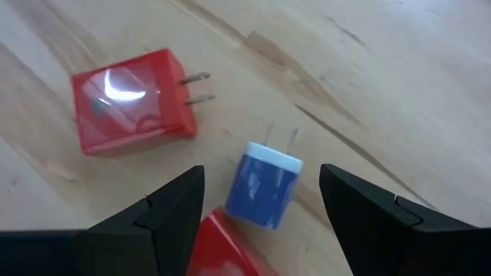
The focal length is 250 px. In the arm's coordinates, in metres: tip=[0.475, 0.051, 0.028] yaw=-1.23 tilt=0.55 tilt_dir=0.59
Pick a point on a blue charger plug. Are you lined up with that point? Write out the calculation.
Blue charger plug: at (268, 171)
Going straight down, the gripper lands at: (271, 180)
Error right in the image ≈ -0.001 m
Error up in the image ≈ 0.004 m
Image right, in the arm's axes = (cos(yaw), sin(yaw)) = (cos(-1.23), sin(-1.23)) = (0.334, -0.942)
Image up, in the arm's axes = (-sin(yaw), cos(yaw)) = (0.942, 0.334)
Move = error right × image right + error up × image up = -0.001 × (0.334, -0.942) + 0.004 × (0.942, 0.334) = (0.003, 0.002) m
Goal = tip + move = (0.475, 0.051) + (0.003, 0.002) = (0.478, 0.053) m
Distance to move = √(0.003² + 0.002²) = 0.004 m
Lined up (within 0.02 m)? 0.004 < 0.02, so yes
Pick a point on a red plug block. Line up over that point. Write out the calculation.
Red plug block: at (133, 112)
Going straight down, the gripper lands at: (271, 180)
Error right in the image ≈ -0.070 m
Error up in the image ≈ 0.034 m
Image right, in the arm's axes = (cos(yaw), sin(yaw)) = (cos(-1.23), sin(-1.23)) = (0.334, -0.942)
Image up, in the arm's axes = (-sin(yaw), cos(yaw)) = (0.942, 0.334)
Move = error right × image right + error up × image up = -0.070 × (0.334, -0.942) + 0.034 × (0.942, 0.334) = (0.009, 0.077) m
Goal = tip + move = (0.475, 0.051) + (0.009, 0.077) = (0.484, 0.128) m
Distance to move = √(0.009² + 0.077²) = 0.078 m
Lined up already (within 0.02 m)? 0.078 ≥ 0.02, so no
